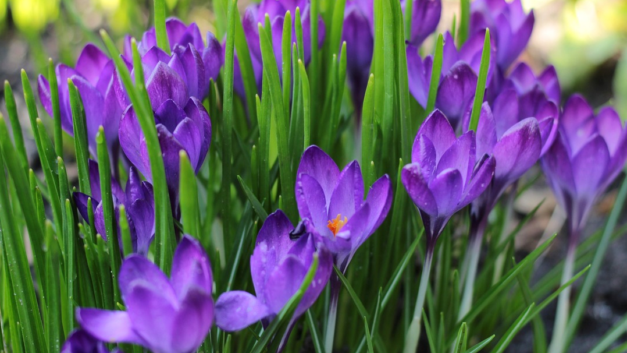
Which is nearer to us in this shot, the point at (89,261) or the open crocus flower at (159,309)? Answer: The open crocus flower at (159,309)
Which is nearer to us in this shot, the point at (235,236) or the purple petal at (270,247)? Answer: The purple petal at (270,247)
Which is nearer to us in this shot, the point at (383,240) or the point at (477,173)? Answer: The point at (477,173)
Along the viewing direction, how far away is the narrow green leaf at (230,98)? Answer: 36.7 cm
Next, the distance between the narrow green leaf at (230,98) and the purple petal at (270,247). Answer: 7.3 cm
How far is the open crocus flower at (159,309) located from the point at (89,261)? Answer: 6.9 cm
How distant is the point at (383,240) from the point at (235,236)? Answer: 6.3 cm
